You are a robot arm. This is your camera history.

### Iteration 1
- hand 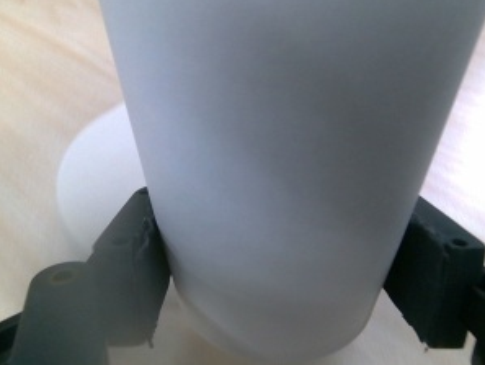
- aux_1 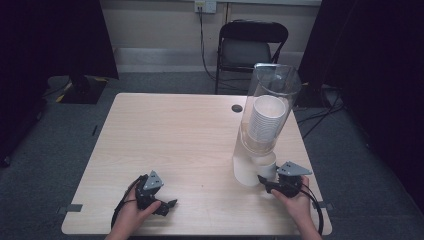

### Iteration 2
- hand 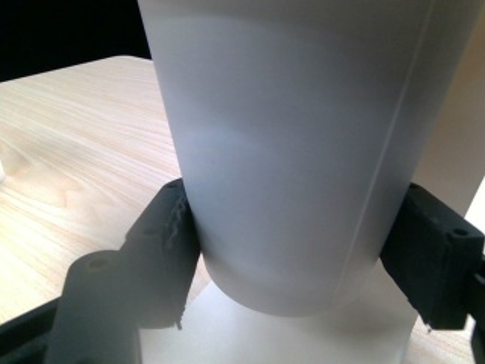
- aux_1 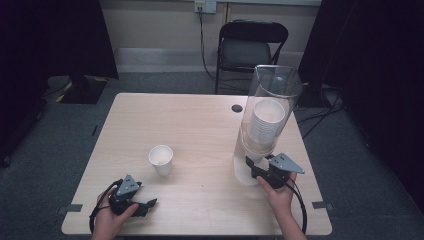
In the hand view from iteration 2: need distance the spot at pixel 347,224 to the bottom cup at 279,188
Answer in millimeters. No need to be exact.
Estimated: 17 mm.
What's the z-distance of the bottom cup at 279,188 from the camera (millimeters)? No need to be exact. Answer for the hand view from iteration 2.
It's about 59 mm away.
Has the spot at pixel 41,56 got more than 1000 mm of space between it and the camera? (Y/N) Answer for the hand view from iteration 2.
N
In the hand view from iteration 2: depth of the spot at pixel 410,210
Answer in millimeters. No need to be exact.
About 78 mm from the camera.
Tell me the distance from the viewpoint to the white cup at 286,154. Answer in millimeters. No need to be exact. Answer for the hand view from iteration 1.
Roughly 48 mm from the viewpoint.
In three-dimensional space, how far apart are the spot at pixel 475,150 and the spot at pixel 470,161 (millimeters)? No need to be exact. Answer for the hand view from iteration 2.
About 4 mm apart.
